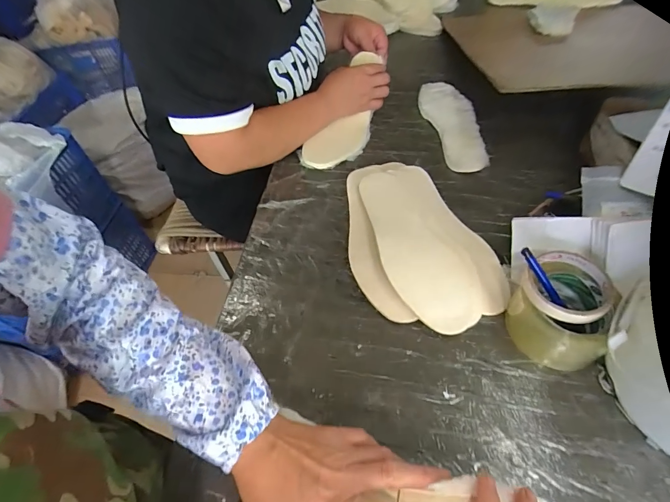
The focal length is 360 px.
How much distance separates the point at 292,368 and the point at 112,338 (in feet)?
0.679

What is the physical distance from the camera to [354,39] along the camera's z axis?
75.6 centimetres

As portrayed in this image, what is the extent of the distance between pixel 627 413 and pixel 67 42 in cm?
207.8

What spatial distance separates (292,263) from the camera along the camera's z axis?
0.520 metres

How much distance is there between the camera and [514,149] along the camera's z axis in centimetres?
66.9

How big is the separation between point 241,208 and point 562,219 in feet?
1.673

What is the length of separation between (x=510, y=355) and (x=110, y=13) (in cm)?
193.6

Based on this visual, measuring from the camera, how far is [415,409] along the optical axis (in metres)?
0.391

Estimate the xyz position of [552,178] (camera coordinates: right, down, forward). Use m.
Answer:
(0.351, -0.118, 0.582)

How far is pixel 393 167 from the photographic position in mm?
603

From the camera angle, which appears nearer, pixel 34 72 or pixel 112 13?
pixel 34 72

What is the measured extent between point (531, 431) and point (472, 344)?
0.102m

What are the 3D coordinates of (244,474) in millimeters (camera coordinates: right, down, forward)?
(-68, 169, 272)

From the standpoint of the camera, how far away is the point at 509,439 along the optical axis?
368mm

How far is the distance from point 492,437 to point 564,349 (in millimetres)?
121

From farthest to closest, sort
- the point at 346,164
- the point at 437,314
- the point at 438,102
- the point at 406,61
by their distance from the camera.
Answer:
the point at 406,61 > the point at 438,102 > the point at 346,164 > the point at 437,314

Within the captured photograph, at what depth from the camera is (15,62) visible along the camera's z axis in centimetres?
134.9

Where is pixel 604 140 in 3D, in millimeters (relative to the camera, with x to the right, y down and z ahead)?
(413, -170, 551)

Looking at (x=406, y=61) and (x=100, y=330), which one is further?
(x=406, y=61)

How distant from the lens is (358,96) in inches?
25.95

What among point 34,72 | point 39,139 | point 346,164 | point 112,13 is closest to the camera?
point 346,164

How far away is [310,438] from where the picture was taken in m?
0.292

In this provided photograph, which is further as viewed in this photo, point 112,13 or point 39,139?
point 112,13
